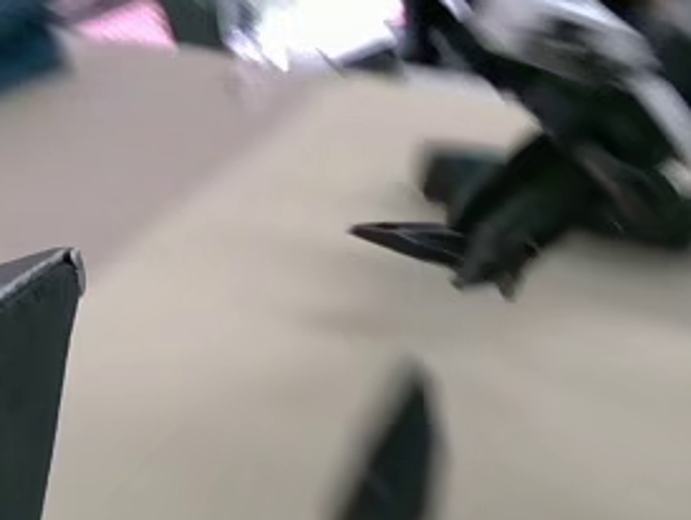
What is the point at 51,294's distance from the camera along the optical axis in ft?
0.309

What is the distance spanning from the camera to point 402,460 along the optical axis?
215mm

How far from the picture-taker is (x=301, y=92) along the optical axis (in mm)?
759

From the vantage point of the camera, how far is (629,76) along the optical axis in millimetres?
382

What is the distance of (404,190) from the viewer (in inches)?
23.27

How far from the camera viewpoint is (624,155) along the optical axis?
0.404m

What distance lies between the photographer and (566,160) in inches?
16.37

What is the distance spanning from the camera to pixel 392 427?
0.700 ft
